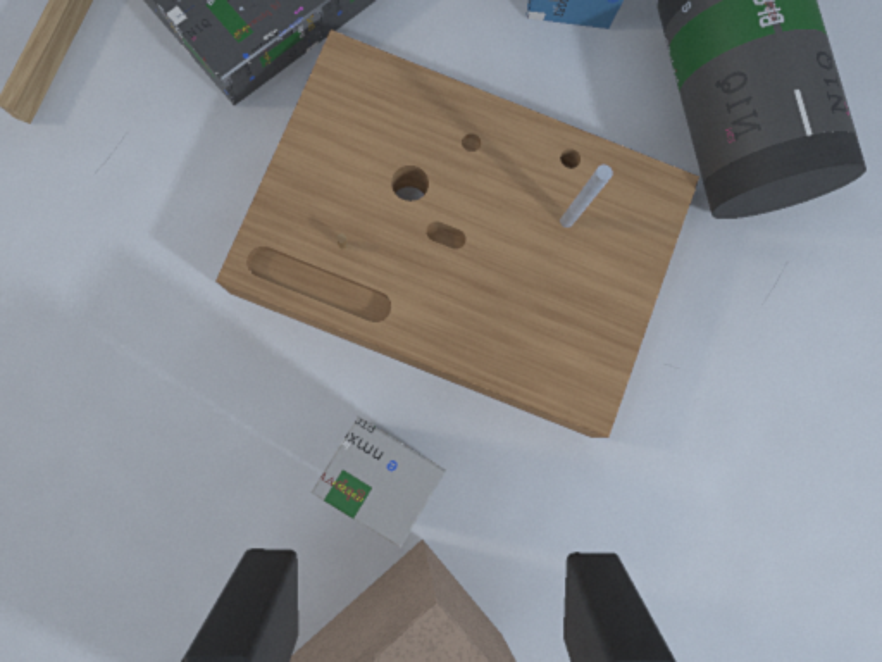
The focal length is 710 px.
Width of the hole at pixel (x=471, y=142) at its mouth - 1 cm
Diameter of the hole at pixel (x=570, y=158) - 1 cm
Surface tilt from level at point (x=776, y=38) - 11 deg
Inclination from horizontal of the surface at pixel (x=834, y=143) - 11 deg
